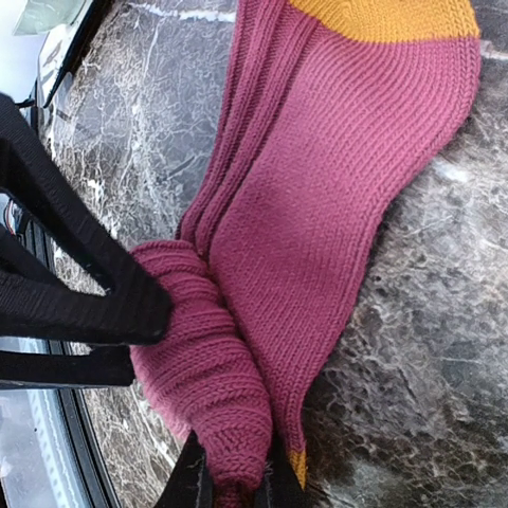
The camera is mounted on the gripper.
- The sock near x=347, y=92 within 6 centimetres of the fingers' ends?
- nope
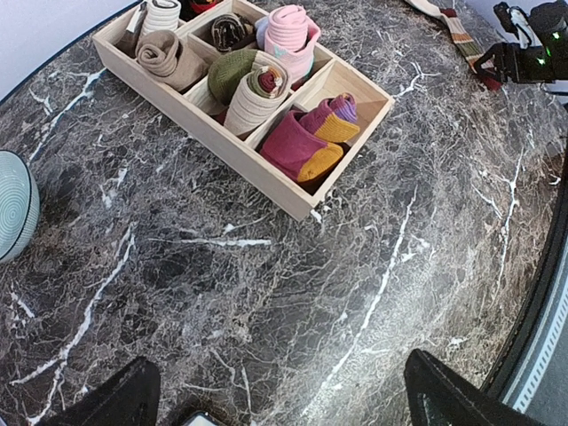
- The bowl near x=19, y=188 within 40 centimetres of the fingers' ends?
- yep
